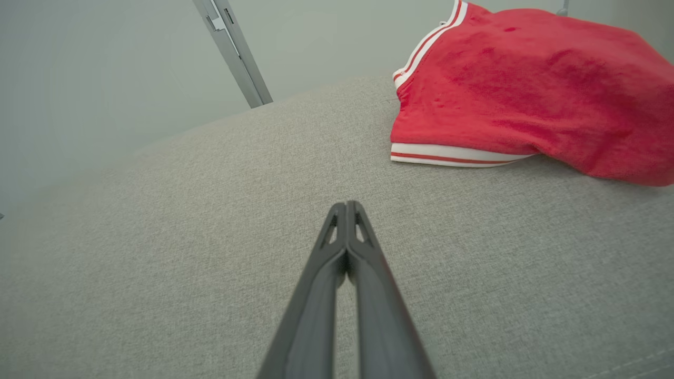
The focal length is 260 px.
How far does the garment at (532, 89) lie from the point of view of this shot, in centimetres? 18.1 cm.
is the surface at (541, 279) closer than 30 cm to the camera Yes.
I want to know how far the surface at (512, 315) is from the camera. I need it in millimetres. 142 mm.
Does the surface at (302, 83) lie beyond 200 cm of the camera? No.
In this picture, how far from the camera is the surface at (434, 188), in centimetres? 20.3 cm.
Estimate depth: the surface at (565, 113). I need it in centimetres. 17.1 cm.
